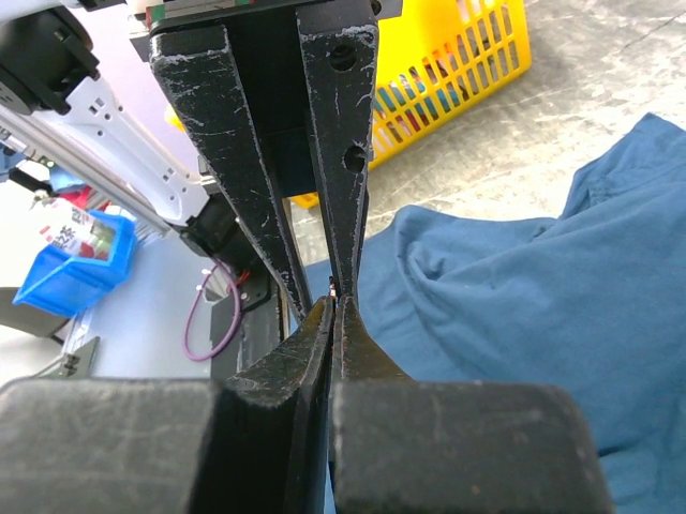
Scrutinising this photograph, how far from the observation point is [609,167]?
407 millimetres

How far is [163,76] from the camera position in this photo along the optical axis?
110 millimetres

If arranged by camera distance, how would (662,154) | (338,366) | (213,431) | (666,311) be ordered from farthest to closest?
(662,154)
(666,311)
(338,366)
(213,431)

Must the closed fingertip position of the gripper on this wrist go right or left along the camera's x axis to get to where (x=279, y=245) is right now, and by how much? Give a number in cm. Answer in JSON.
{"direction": "left", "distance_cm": 2.0}

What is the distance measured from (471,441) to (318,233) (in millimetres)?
589

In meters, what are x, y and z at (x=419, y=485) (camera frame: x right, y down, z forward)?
(0.005, 0.016, 0.029)

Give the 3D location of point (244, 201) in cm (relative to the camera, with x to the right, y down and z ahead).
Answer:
(-3.6, -1.8, 14.1)

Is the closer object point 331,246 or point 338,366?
point 338,366

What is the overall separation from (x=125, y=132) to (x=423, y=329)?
1.242ft

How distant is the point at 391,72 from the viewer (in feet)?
1.679

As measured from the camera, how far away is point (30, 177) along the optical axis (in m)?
1.251

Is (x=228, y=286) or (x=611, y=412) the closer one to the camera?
(x=611, y=412)

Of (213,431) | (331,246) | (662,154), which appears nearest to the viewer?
(213,431)

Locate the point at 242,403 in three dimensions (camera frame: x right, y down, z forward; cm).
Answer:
(-1.0, 1.4, 4.0)

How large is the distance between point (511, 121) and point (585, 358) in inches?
13.78

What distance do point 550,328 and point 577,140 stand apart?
26.9 cm

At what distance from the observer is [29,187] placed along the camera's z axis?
1.246m

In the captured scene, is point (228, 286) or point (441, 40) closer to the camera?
point (441, 40)

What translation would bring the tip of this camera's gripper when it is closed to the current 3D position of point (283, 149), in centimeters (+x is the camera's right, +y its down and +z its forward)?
(-2.1, -6.0, 1.6)

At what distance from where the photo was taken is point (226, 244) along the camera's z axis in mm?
608

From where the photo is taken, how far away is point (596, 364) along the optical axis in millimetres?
263

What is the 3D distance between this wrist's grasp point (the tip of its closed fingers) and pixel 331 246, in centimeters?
2.2

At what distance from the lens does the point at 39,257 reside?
95.7cm

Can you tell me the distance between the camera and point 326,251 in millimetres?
584

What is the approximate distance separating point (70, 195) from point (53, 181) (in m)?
0.060

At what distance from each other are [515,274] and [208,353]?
440 mm

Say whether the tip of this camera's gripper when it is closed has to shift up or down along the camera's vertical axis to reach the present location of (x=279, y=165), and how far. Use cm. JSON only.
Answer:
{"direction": "up", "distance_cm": 5.5}
